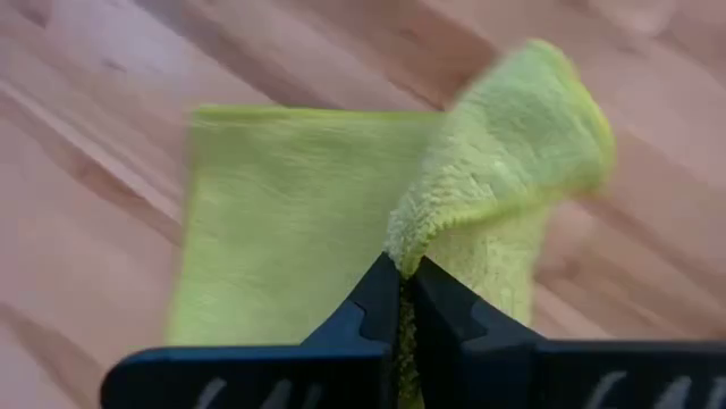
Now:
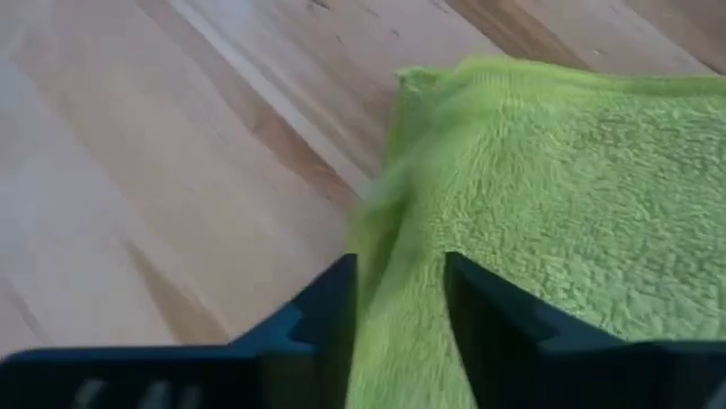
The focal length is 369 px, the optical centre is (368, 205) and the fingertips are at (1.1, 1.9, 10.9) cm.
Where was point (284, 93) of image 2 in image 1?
[97, 143]
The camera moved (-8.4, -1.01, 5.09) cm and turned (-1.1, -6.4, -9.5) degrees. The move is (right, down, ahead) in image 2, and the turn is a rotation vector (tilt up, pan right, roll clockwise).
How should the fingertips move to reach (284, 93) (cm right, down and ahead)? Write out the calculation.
Match in image 1: (97, 143)
Lens distortion: small
Corrected for the turn = (97, 143) rotated by (1.1, 6.4, 9.5) degrees = (168, 102)
Parallax in x = 168 - 284 = -116 px
Pixels from centre = 168 - 368 = -200 px
Depth = (focal length * move right - pixels from centre * move ahead) / parallax = (369 * (-8.4) - (-200) * 5.09) / (-116) = (-3099.6 - (-1018)) / (-116) = -2081.6 / (-116) = 17.9 cm
Right of the camera = (x - centre x) * depth / focal length = (284 - 368) * 17.9 / 369 = -4.1 cm
Down from the camera = (y - centre y) * depth / focal length = (93 - 205) * 17.9 / 369 = -5.4 cm
From the fingertips = (right, down, depth) - fingertips = (-4.1, -5.4, 17.9) - (1.1, 1.9, 10.9) = (-5.2, -7.3, 7.0) cm
If I closed now, would that point be between the fingertips? no
